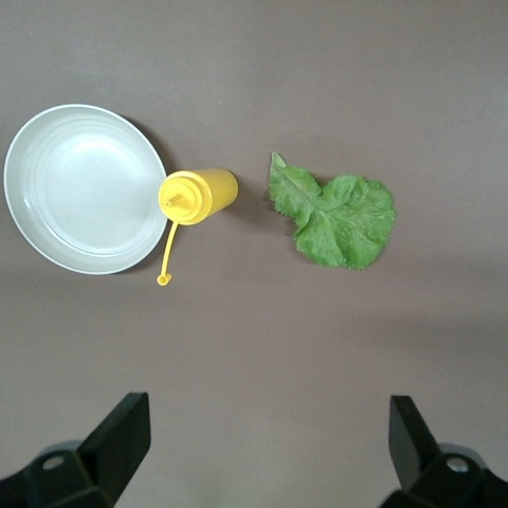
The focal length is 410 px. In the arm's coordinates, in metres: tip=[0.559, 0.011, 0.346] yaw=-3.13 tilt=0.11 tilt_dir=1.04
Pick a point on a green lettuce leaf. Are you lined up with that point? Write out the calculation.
Green lettuce leaf: pixel (345, 217)
Where the gripper would land: (303, 249)
Gap right in the picture ≈ 0.050 m
Gap up in the picture ≈ 0.036 m
Picture right, in the arm's axes = (cos(yaw), sin(yaw)) = (cos(-3.13), sin(-3.13)) = (-1.000, -0.012)
Picture up, in the arm's axes = (-sin(yaw), cos(yaw)) = (0.012, -1.000)
Move = gap right × picture right + gap up × picture up = 0.050 × (-1.000, -0.012) + 0.036 × (0.012, -1.000) = (-0.050, -0.037) m
New position = tip + move = (0.559, 0.011) + (-0.050, -0.037) = (0.509, -0.026) m
Distance to move = √((-0.050)² + (-0.037)²) = 0.062 m
Lined up (within 0.02 m)? 0.062 ≥ 0.02, so no
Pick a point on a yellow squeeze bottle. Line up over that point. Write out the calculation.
Yellow squeeze bottle: pixel (189, 195)
Where the gripper would land: (303, 249)
Gap right in the picture ≈ -0.089 m
Gap up in the picture ≈ 0.072 m
Picture right, in the arm's axes = (cos(yaw), sin(yaw)) = (cos(-3.13), sin(-3.13)) = (-1.000, -0.012)
Picture up, in the arm's axes = (-sin(yaw), cos(yaw)) = (0.012, -1.000)
Move = gap right × picture right + gap up × picture up = -0.089 × (-1.000, -0.012) + 0.072 × (0.012, -1.000) = (0.090, -0.071) m
New position = tip + move = (0.559, 0.011) + (0.090, -0.071) = (0.649, -0.060) m
Distance to move = √(0.090² + (-0.071)²) = 0.115 m
Lined up to begin with (within 0.02 m)? 0.115 ≥ 0.02, so no
